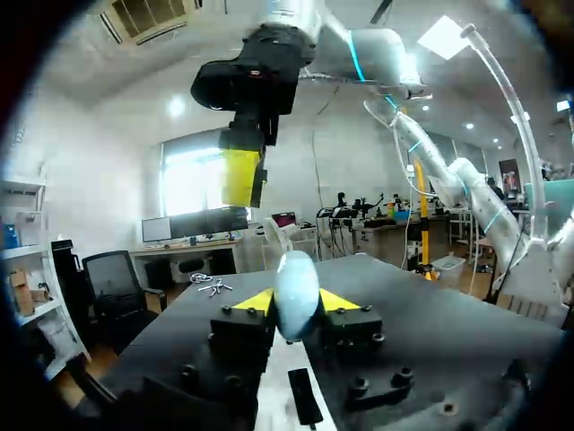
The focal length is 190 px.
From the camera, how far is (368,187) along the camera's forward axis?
2.85 meters

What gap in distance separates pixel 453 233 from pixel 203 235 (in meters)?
3.57

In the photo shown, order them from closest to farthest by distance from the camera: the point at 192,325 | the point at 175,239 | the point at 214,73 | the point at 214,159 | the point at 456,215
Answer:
the point at 214,73
the point at 192,325
the point at 456,215
the point at 175,239
the point at 214,159

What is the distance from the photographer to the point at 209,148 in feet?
8.79

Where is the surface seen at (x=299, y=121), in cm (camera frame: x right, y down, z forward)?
(5.9, -156.2, 273.4)

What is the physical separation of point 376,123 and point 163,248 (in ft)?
12.70

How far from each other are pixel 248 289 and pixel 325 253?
2120 millimetres

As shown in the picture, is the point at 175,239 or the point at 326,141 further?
the point at 326,141

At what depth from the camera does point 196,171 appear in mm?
2680

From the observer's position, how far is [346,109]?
2755mm

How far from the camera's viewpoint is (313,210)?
9.172ft

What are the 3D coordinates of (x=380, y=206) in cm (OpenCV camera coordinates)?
(137.2, -20.2, 281.9)

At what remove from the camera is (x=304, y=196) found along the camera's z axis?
2.79m

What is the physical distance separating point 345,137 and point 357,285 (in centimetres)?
287.7

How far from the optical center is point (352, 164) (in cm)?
282.9

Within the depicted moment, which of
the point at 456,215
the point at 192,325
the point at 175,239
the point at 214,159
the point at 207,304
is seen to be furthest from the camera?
the point at 214,159

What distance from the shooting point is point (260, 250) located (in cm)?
261.2

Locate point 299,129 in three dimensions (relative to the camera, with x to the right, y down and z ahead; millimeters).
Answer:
(59, -1416, 2747)

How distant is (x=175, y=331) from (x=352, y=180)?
292.3cm

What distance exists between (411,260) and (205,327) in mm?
1746

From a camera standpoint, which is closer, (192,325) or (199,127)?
(192,325)

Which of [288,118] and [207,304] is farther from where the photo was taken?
[288,118]

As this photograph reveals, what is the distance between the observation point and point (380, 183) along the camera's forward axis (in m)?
2.86
